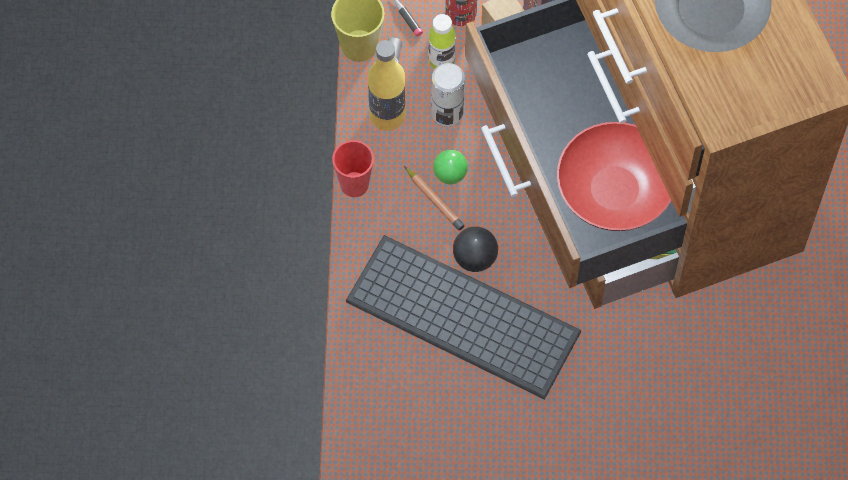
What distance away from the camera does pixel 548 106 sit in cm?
400.6

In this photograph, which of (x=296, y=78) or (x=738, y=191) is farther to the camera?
(x=296, y=78)

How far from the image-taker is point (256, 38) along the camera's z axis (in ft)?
17.053

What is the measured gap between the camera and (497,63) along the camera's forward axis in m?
4.038

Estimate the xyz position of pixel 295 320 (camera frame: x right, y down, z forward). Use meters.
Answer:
(-0.254, 0.159, 4.941)

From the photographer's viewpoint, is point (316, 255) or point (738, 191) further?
point (316, 255)

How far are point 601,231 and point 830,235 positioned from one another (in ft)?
1.367

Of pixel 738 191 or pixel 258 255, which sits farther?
pixel 258 255

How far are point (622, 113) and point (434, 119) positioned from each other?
0.458 metres

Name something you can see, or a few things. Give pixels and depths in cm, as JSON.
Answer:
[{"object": "marker", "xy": [409, 19], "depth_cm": 422.3}, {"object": "bottle", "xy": [386, 89], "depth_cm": 402.3}]

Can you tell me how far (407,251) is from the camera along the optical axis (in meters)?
4.046

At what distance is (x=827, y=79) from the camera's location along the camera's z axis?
359.3 cm

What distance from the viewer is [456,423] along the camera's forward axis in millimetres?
3944

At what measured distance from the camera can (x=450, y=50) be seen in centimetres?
414.4

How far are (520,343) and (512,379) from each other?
0.202 ft

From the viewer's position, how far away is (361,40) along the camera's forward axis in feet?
13.503

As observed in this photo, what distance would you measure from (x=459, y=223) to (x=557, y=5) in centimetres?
38.9

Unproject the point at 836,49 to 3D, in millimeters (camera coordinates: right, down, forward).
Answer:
(696, -321, 4217)
